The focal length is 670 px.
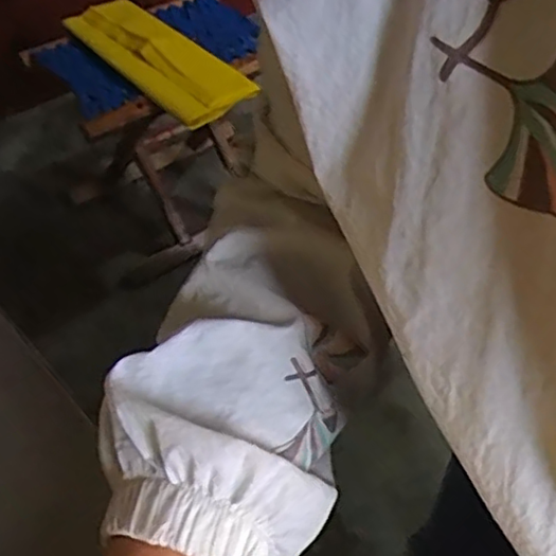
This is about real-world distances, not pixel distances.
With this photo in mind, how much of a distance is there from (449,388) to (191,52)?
70.9 cm

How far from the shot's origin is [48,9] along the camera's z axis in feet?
3.270

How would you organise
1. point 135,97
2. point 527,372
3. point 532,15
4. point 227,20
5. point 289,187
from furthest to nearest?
1. point 227,20
2. point 135,97
3. point 289,187
4. point 527,372
5. point 532,15

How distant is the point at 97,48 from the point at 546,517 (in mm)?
754

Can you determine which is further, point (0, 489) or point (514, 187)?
point (0, 489)

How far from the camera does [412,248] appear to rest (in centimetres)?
18.5

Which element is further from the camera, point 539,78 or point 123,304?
point 123,304

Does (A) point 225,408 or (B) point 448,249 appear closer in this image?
(B) point 448,249

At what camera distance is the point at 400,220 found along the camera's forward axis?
0.605 feet

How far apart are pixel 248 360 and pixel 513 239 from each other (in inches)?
5.04

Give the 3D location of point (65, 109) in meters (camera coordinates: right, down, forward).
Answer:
(-0.361, -0.286, 1.120)

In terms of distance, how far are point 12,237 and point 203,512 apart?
90.0 cm

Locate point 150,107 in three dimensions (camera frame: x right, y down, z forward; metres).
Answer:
(-0.150, -0.201, 0.777)

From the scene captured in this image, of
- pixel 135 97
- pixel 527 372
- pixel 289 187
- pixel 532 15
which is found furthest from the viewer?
pixel 135 97

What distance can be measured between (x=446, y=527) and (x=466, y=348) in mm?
207

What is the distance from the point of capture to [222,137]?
3.629 ft

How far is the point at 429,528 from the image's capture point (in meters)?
0.360

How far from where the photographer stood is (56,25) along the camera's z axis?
1057 mm

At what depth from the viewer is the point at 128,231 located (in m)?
0.994

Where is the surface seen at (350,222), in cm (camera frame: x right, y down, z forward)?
(2.2, -1.7, 20.5)

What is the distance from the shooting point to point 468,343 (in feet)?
0.607

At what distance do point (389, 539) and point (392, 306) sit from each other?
0.669 feet

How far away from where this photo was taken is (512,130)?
0.161 meters
